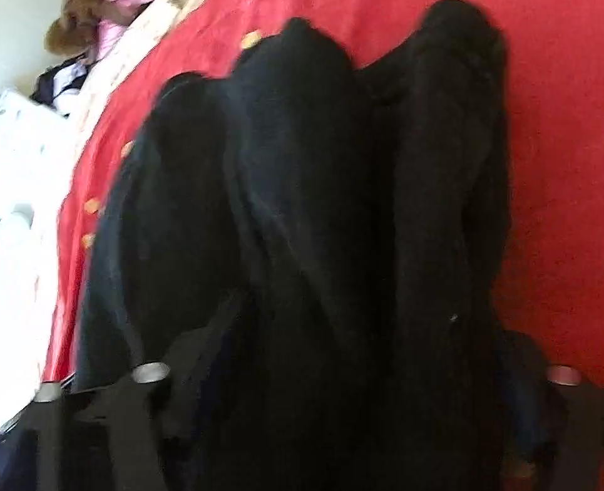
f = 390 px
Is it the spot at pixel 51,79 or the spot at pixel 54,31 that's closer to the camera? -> spot at pixel 54,31
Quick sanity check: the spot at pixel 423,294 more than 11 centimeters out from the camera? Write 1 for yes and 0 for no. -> 0
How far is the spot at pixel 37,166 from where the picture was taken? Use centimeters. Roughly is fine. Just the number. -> 142
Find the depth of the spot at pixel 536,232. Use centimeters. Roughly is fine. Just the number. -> 10
